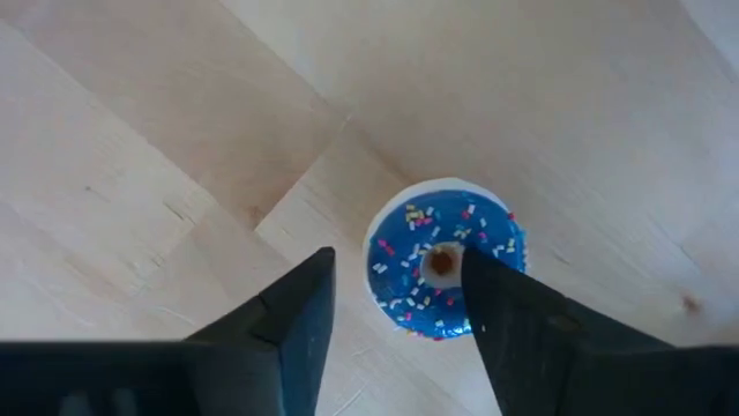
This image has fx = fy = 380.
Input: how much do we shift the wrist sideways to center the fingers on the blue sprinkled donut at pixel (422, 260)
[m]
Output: 0.004 to the right
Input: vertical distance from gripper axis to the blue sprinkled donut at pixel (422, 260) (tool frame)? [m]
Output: 0.007 up
